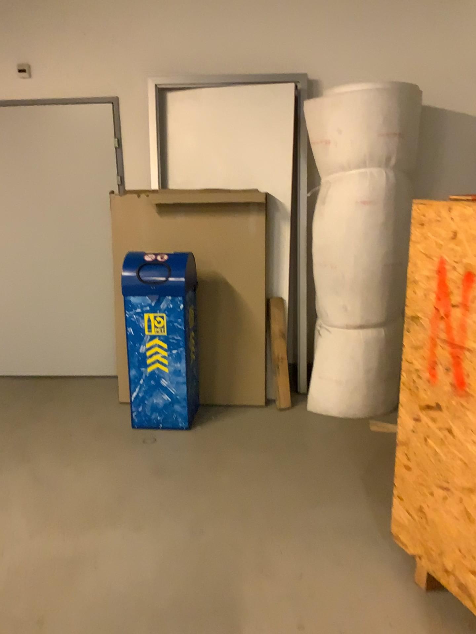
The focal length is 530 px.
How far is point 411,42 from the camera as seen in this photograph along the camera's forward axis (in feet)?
11.3

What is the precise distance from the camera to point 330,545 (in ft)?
7.23

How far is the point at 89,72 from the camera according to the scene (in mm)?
3602

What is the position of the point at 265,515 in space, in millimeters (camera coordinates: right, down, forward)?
(129, 938, 2416)

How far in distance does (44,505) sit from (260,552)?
3.48 feet

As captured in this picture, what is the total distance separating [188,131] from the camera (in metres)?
3.57

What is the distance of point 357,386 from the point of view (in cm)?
334

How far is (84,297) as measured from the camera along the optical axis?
13.1 feet

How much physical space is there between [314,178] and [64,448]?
7.27 ft

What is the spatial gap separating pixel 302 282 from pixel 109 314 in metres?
1.50

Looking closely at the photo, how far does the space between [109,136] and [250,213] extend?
1.19 meters

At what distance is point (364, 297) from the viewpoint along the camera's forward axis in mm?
3193

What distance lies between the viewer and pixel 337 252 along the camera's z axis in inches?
126

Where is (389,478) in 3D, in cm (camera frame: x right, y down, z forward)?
(78, 86, 269)

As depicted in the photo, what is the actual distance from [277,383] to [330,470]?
85cm

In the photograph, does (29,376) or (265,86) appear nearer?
(265,86)

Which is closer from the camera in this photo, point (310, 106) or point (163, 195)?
point (310, 106)

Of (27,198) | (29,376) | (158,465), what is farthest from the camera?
(29,376)

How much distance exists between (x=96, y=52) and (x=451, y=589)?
3640 mm

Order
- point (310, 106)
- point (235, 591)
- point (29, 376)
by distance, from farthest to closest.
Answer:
point (29, 376) → point (310, 106) → point (235, 591)

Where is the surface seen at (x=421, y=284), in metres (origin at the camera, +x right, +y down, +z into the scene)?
(0.63, -0.09, 1.80)

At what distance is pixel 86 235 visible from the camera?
3.87m

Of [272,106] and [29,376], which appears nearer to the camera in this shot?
[272,106]
